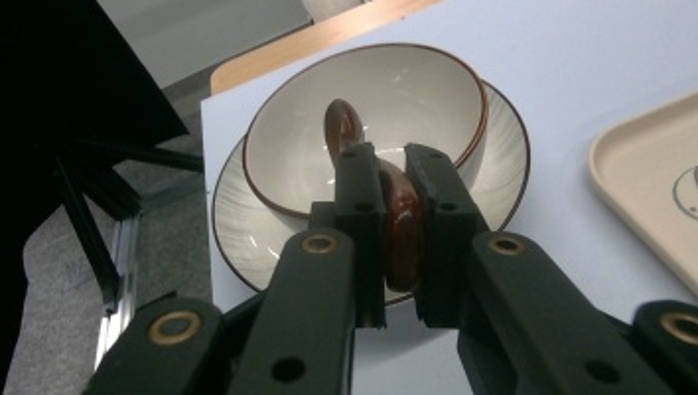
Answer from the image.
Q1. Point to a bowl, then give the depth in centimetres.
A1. [417, 93], 22.6 cm

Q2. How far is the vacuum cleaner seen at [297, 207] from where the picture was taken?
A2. I don't see the vacuum cleaner anywhere in the frame.

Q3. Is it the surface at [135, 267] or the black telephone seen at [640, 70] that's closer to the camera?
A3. This photo doesn't show any black telephone.

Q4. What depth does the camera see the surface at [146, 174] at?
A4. 151.8 cm

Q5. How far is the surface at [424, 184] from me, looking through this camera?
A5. 9.5 cm

